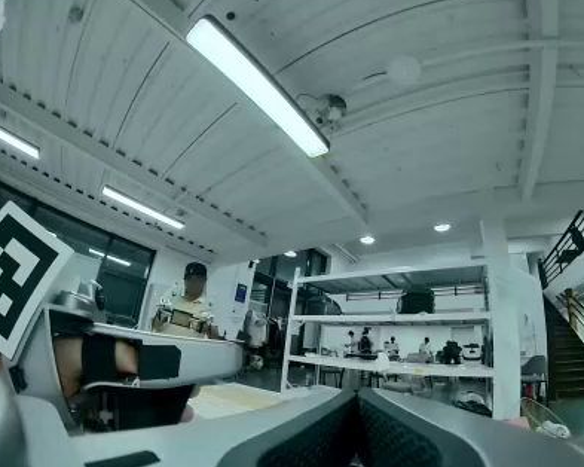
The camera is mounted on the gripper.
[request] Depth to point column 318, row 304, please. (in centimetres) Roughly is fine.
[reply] It's 223 centimetres away.
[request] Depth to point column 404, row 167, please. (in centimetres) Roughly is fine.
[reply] It's 202 centimetres away.
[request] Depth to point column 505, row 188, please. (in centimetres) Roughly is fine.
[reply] It's 170 centimetres away.
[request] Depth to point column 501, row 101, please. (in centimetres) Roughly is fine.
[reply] It's 111 centimetres away.
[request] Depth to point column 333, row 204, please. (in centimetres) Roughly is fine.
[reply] It's 284 centimetres away.
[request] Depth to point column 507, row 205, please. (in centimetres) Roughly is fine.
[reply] It's 163 centimetres away.
